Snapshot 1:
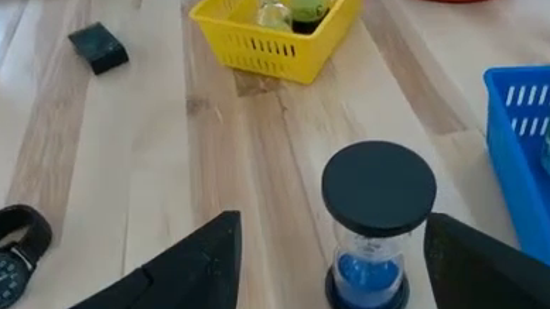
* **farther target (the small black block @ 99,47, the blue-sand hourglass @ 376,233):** small black block
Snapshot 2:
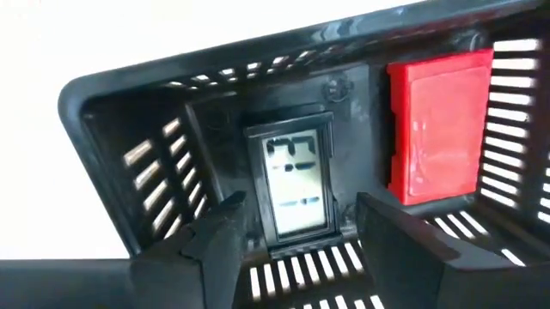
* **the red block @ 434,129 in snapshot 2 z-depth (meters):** 0.113
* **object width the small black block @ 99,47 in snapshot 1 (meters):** 0.036
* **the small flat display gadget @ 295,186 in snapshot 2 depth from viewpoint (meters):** 0.120
